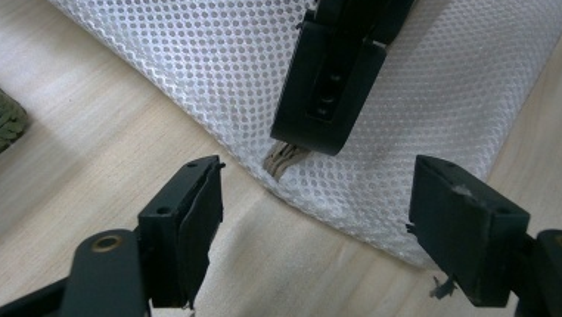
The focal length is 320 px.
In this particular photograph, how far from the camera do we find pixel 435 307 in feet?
0.354

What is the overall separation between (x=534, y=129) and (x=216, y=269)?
0.146 meters

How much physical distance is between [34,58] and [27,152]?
57 mm

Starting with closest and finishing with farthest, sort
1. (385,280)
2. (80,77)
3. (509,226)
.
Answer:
(509,226) < (385,280) < (80,77)

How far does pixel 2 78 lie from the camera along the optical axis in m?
0.161

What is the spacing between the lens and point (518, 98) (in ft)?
0.452

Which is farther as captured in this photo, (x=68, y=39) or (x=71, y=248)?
(x=68, y=39)

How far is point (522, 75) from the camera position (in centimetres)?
14.1

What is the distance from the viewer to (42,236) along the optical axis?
0.126 metres

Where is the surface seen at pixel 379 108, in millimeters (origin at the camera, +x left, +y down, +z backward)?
(-43, -22, -136)

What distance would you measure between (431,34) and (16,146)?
0.643ft

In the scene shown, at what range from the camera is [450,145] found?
0.394 feet

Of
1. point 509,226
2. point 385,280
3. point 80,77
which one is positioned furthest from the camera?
point 80,77

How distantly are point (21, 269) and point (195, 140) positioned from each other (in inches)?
3.10

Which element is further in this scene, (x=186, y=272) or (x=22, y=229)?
(x=22, y=229)

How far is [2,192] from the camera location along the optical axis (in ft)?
0.443

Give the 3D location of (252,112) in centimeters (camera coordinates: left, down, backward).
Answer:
(1.2, -1.9, -13.6)

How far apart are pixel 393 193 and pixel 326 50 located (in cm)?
5.5

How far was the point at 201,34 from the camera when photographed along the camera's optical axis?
0.471ft

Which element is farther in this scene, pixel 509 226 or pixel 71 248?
pixel 71 248

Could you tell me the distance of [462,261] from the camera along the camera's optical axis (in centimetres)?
6.9

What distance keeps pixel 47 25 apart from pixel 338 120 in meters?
0.175

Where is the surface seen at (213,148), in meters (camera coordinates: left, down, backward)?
(0.029, -0.004, -0.140)
